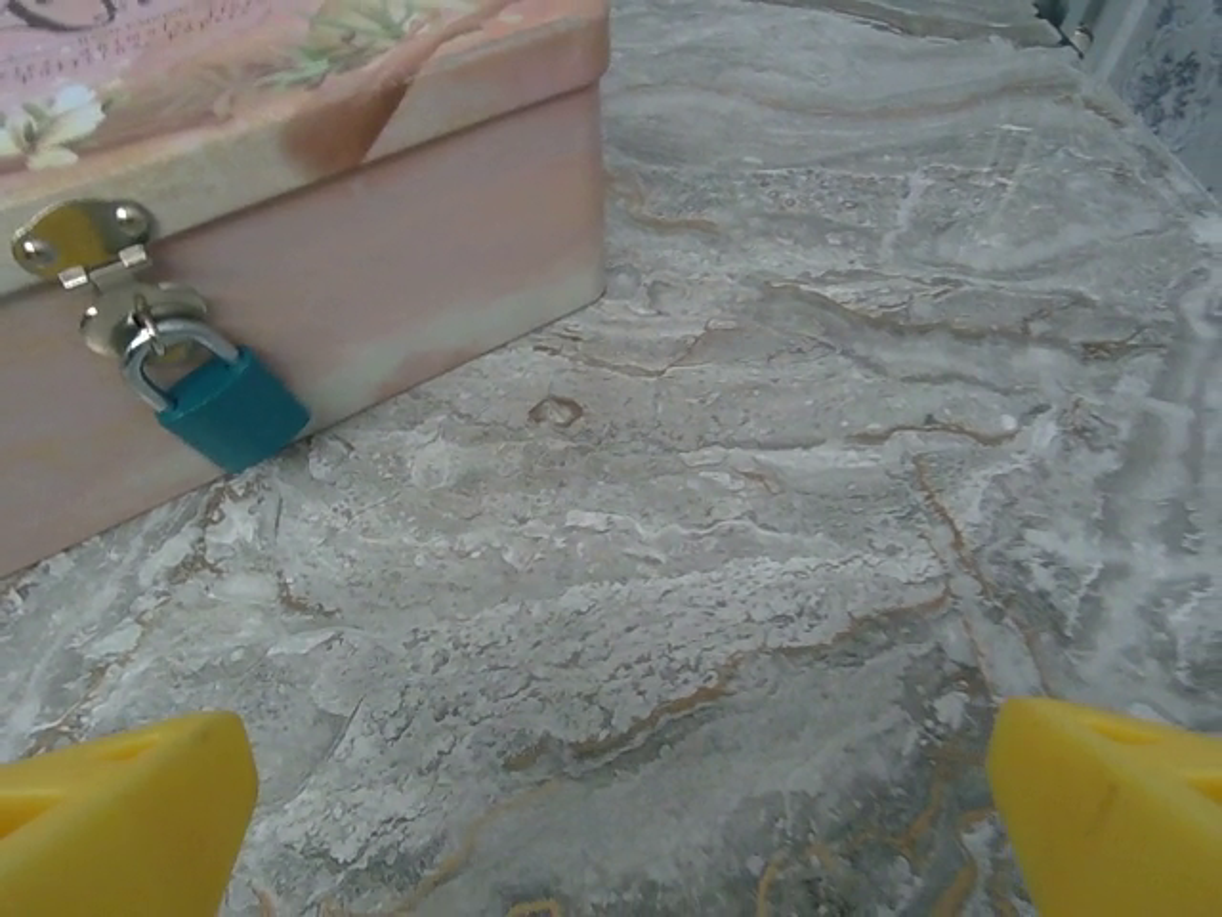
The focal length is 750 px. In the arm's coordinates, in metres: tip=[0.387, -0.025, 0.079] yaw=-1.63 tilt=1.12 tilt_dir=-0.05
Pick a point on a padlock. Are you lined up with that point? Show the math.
Padlock: pixel (230, 405)
Spot straight below the gripper: (625, 851)
Error right in the image ≈ -0.087 m
Error up in the image ≈ 0.085 m
Image right, in the arm's axes = (cos(yaw), sin(yaw)) = (cos(-1.63), sin(-1.63)) = (-0.059, -0.998)
Image up, in the arm's axes = (-sin(yaw), cos(yaw)) = (0.998, -0.059)
Move = error right × image right + error up × image up = -0.087 × (-0.059, -0.998) + 0.085 × (0.998, -0.059) = (0.090, 0.082) m
Target = tip + move = (0.387, -0.025) + (0.090, 0.082) = (0.477, 0.057) m
Distance to move = √(0.090² + 0.082²) = 0.122 m
Lined up (within 0.02 m)? 0.122 ≥ 0.02, so no
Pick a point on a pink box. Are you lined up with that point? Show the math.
Pink box: pixel (382, 266)
Spot straight below the gripper: (625, 851)
Error right in the image ≈ -0.055 m
Error up in the image ≈ 0.119 m
Image right, in the arm's axes = (cos(yaw), sin(yaw)) = (cos(-1.63), sin(-1.63)) = (-0.059, -0.998)
Image up, in the arm's axes = (-sin(yaw), cos(yaw)) = (0.998, -0.059)
Move = error right × image right + error up × image up = -0.055 × (-0.059, -0.998) + 0.119 × (0.998, -0.059) = (0.122, 0.048) m
Target = tip + move = (0.387, -0.025) + (0.122, 0.048) = (0.509, 0.023) m
Distance to move = √(0.122² + 0.048²) = 0.131 m
Lined up (within 0.02 m)? 0.131 ≥ 0.02, so no
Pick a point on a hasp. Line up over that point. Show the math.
Hasp: pixel (86, 241)
Spot straight below the gripper: (625, 851)
Error right in the image ≈ -0.096 m
Error up in the image ≈ 0.085 m
Image right, in the arm's axes = (cos(yaw), sin(yaw)) = (cos(-1.63), sin(-1.63)) = (-0.059, -0.998)
Image up, in the arm's axes = (-sin(yaw), cos(yaw)) = (0.998, -0.059)
Move = error right × image right + error up × image up = -0.096 × (-0.059, -0.998) + 0.085 × (0.998, -0.059) = (0.090, 0.091) m
Target = tip + move = (0.387, -0.025) + (0.090, 0.091) = (0.477, 0.066) m
Distance to move = √(0.090² + 0.091²) = 0.128 m
Lined up before moving (within 0.02 m)? 0.128 ≥ 0.02, so no
